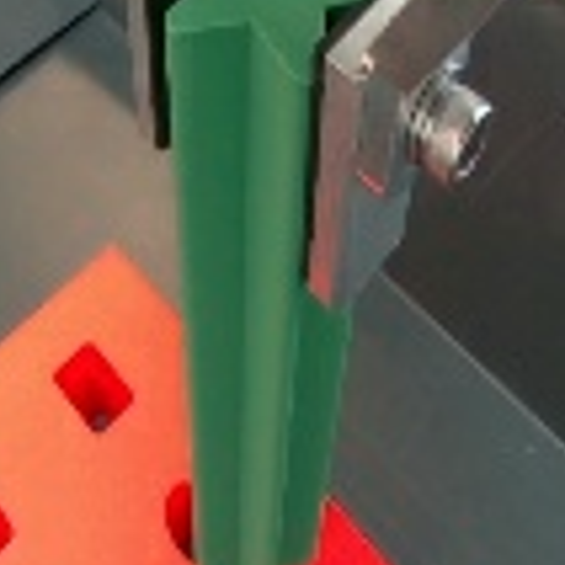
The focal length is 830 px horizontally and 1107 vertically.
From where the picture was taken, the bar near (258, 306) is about 160 mm away.
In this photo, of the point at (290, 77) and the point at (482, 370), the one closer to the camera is the point at (290, 77).
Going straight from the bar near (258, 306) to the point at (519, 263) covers 280 mm.
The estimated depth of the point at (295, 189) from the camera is 133 mm.
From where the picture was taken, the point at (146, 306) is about 412 mm away.
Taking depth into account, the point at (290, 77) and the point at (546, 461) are 358 mm apart.
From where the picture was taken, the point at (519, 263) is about 413 mm away.
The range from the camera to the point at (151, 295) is 415 mm.
